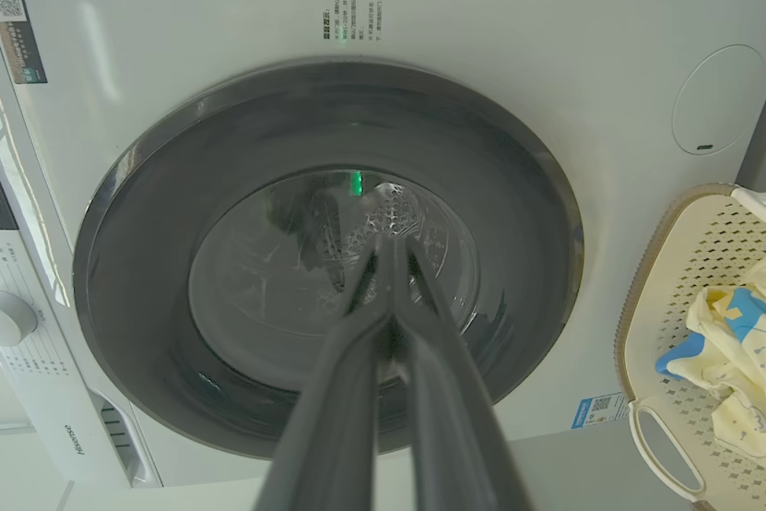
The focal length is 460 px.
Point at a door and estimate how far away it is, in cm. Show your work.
Pixel: (156, 263)
Endpoints: (79, 308), (570, 188)
Span in pixels = √((570 - 79)² + (308 - 188)²) = 505 px
True span ≈ 39.6 cm
Distance from the camera = focal length · true span / span in pixels = 460 · 39.6 / 505 = 36.1 cm
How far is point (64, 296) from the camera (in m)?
0.383
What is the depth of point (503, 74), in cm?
35.6
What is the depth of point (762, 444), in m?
0.396
